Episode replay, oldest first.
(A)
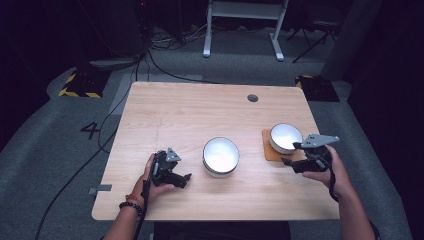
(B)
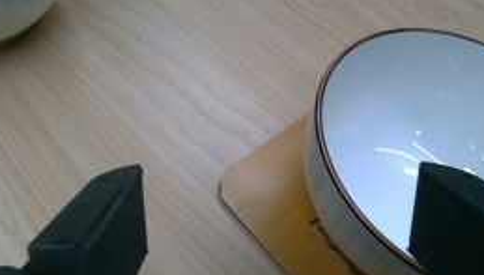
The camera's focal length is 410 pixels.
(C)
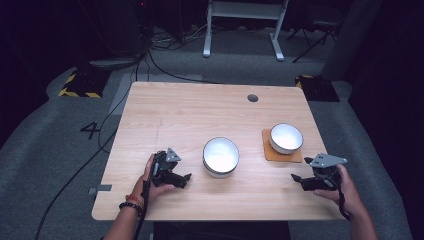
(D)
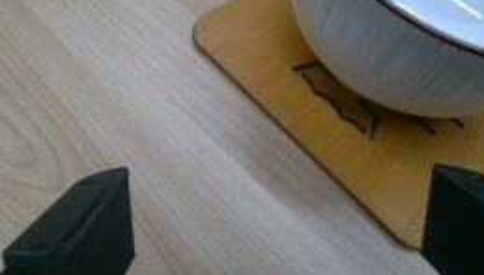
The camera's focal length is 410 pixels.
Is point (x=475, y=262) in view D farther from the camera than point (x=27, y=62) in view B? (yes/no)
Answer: no
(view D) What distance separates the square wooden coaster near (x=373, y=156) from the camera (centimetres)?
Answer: 16.9 cm
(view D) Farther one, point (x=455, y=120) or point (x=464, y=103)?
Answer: point (x=455, y=120)
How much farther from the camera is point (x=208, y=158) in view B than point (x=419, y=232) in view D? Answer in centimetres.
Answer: 5.7 cm
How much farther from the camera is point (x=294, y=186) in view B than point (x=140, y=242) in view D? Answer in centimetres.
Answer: 6.8 cm
